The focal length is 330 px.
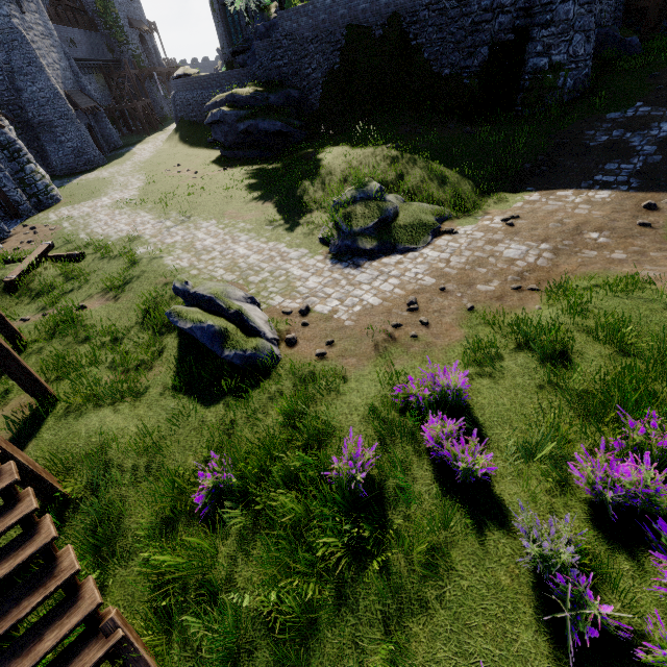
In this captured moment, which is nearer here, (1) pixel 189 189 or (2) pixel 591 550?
(2) pixel 591 550

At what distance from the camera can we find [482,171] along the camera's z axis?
12195 millimetres

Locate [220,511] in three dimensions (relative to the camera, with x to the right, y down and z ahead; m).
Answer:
(-1.47, 2.31, 4.34)

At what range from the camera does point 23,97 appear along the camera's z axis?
24891 millimetres

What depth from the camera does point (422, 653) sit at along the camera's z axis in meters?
3.11

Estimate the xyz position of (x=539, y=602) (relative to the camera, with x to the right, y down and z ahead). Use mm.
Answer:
(1884, 2466, 3053)

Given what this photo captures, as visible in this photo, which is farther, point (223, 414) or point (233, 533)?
point (223, 414)

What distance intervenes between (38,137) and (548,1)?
34.9 m

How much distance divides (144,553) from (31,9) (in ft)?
139

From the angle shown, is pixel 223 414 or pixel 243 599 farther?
pixel 223 414

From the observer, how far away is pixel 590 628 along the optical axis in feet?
8.70

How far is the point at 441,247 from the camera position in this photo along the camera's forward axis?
9.71 metres

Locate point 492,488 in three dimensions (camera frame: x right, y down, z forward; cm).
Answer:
(191, 186, 402)

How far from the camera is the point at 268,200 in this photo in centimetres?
1512

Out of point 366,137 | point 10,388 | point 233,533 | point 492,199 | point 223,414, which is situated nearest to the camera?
point 233,533

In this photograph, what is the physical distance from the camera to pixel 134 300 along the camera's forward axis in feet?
31.1

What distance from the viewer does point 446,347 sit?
6570mm

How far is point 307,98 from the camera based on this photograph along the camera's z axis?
22.5 m

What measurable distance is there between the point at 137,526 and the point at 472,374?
5.52 meters

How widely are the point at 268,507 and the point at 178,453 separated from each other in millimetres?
2037

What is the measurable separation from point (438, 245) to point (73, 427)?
31.4ft

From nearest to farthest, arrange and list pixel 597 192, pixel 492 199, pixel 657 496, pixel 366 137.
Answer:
1. pixel 657 496
2. pixel 597 192
3. pixel 492 199
4. pixel 366 137

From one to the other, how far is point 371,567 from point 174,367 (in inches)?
214
